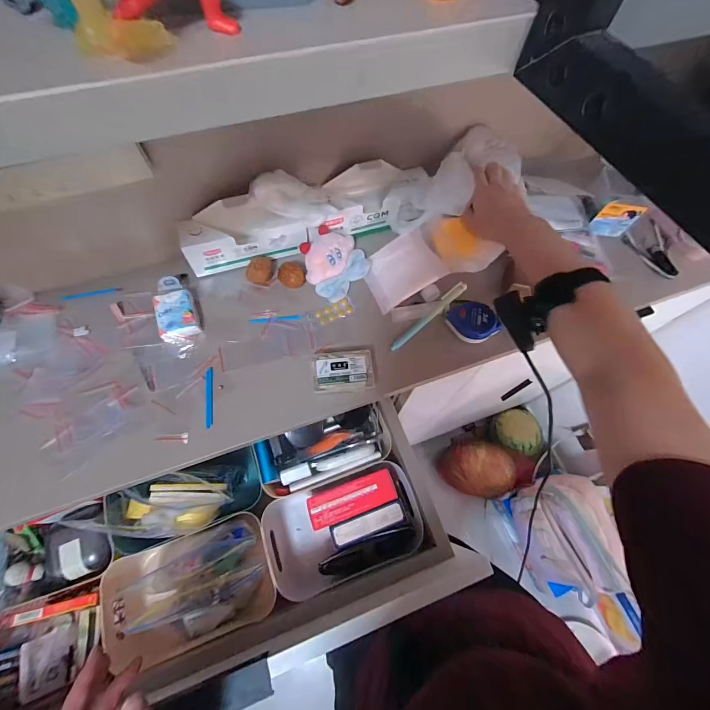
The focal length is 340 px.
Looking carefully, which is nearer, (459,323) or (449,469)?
(459,323)

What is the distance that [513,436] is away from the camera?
1271 mm

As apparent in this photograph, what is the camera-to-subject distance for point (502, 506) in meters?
1.278

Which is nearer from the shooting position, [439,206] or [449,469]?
[439,206]

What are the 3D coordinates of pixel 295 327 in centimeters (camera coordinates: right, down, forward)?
(-8.4, -3.9, 47.0)

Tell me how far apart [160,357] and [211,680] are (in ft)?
1.193

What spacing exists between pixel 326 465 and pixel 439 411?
76.7 cm

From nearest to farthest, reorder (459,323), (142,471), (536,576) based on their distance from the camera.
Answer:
(142,471) < (459,323) < (536,576)

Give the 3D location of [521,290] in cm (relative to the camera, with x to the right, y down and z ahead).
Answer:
(19.8, -7.7, 39.9)

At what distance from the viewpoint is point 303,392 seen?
45.9cm

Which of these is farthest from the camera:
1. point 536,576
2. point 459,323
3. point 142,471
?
point 536,576

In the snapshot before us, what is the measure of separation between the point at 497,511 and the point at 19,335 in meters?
1.441

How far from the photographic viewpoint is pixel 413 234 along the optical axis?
0.492 meters

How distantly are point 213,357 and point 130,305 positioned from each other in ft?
0.510

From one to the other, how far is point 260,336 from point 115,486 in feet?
0.792

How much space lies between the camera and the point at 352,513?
466 mm

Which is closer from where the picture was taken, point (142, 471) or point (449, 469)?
point (142, 471)

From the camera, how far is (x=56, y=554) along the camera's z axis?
431mm

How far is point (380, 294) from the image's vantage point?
49.3 cm

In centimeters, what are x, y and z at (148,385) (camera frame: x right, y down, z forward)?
(-26.7, 3.9, 43.3)

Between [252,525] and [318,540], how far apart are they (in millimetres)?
107

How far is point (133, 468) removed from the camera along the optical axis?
0.391m

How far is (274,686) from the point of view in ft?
1.105
